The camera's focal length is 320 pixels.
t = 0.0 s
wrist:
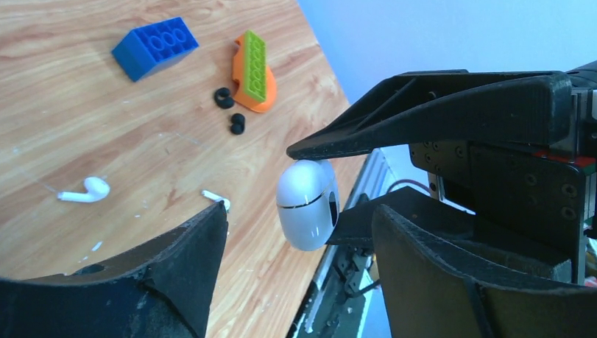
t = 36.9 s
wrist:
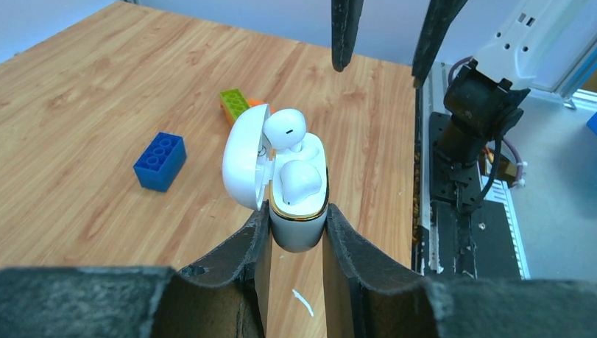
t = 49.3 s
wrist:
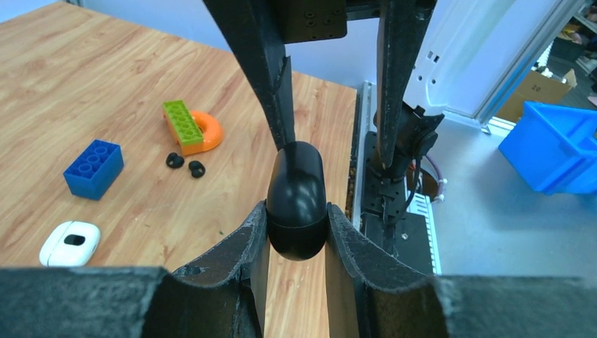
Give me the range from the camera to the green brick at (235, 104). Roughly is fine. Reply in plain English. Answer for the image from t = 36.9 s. The camera sees the green brick at (235, 104) at a depth of 481 millimeters.
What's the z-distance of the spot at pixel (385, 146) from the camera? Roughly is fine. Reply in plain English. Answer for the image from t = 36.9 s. Relative to the camera, the spot at pixel (385, 146) sits at a depth of 501 millimeters.
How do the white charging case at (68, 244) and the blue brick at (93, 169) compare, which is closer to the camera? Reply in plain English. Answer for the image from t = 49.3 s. Between the white charging case at (68, 244) and the blue brick at (93, 169), the one that comes first in depth is the white charging case.
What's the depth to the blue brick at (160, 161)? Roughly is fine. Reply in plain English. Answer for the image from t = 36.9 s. In camera coordinates, the blue brick at (160, 161) has a depth of 389 millimeters.
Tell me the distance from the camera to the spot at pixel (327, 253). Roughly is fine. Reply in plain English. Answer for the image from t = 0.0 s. The scene depth at the spot at pixel (327, 253) is 484 millimeters.
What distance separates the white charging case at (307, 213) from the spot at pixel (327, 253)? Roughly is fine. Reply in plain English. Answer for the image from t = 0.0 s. The white charging case at (307, 213) and the spot at pixel (327, 253) sit about 354 millimeters from each other.
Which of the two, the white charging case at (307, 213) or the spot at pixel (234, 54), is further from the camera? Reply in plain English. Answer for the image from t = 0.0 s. Between the spot at pixel (234, 54) and the white charging case at (307, 213), the one that lies farther from the camera is the spot at pixel (234, 54).
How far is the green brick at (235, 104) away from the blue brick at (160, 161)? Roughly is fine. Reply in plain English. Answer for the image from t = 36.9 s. The estimated distance from the blue brick at (160, 161) to the green brick at (235, 104) is 148 millimeters.
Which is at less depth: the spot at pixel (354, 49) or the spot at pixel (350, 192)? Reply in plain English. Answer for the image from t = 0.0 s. Of the spot at pixel (354, 49) and the spot at pixel (350, 192), the one in front from the camera's view is the spot at pixel (350, 192).
